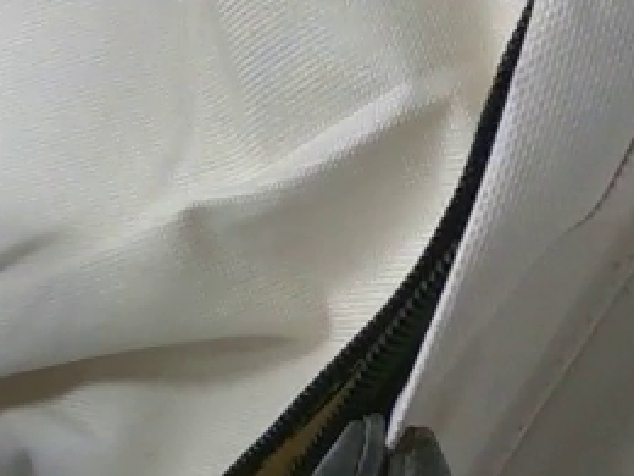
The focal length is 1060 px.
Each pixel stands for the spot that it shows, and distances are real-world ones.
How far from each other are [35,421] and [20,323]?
2.0cm

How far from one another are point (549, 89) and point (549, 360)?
47 millimetres

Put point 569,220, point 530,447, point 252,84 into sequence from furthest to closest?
point 252,84
point 530,447
point 569,220

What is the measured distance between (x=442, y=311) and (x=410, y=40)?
0.055 meters

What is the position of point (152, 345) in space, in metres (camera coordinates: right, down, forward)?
(-0.029, 0.020, 0.195)

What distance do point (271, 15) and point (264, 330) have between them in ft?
0.177

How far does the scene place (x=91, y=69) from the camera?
0.678 ft

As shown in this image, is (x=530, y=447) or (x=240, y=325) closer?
(x=530, y=447)

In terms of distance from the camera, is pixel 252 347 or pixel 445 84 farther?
pixel 252 347

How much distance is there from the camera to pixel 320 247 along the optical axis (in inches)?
7.19

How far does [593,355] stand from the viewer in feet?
0.531

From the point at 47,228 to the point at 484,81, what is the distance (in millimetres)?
89

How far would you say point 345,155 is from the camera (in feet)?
0.581

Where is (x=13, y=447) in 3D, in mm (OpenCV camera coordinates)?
(-59, 41, 212)

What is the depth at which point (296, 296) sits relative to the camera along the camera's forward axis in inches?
7.29

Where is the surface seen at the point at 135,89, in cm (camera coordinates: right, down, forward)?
(-3.3, -2.7, 20.2)

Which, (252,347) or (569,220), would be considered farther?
(252,347)

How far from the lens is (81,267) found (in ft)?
0.651

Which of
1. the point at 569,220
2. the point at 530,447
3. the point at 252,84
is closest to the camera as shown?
the point at 569,220

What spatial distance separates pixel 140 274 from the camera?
193 mm

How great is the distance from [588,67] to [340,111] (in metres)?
0.055

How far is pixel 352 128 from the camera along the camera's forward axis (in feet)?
0.582

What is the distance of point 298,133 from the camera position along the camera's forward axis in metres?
0.183
